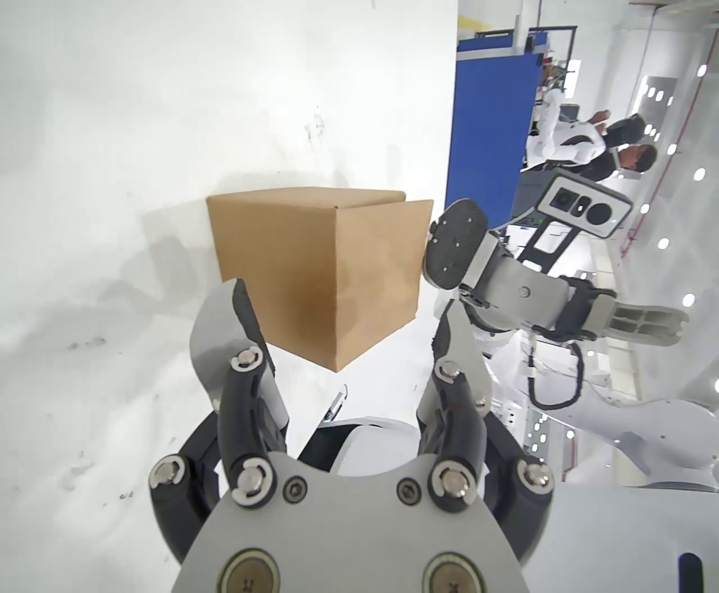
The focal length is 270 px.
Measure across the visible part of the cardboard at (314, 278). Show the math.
Actual size ≈ 12.1 cm
Opposite edges: (221, 274), (419, 283)
Size in the image = √((419 − 221)² + (283 − 274)²) = 198 px
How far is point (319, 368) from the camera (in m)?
0.286
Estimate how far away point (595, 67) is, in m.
4.470
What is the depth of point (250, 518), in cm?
5.4
